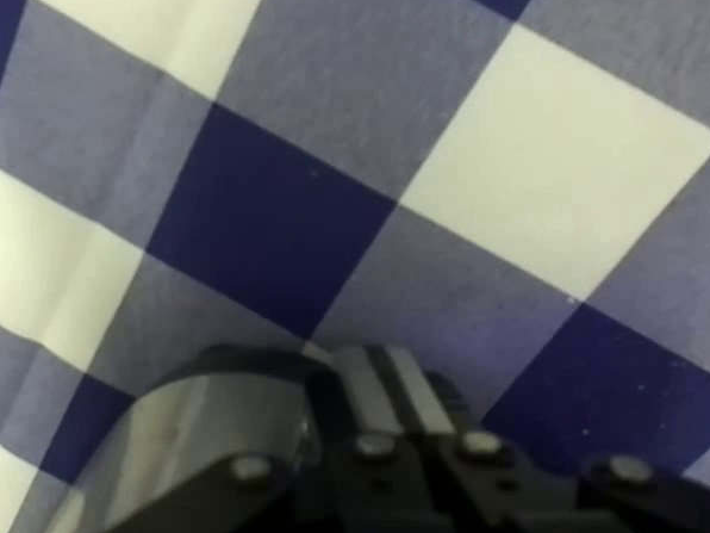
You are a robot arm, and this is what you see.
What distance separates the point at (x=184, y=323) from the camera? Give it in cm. 21.1
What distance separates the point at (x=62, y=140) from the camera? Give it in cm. 19.2
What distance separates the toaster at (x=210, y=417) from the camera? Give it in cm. 18.4
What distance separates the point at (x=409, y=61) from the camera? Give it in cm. 17.7
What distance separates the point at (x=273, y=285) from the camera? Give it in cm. 20.3
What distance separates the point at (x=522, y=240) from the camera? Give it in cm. 19.2
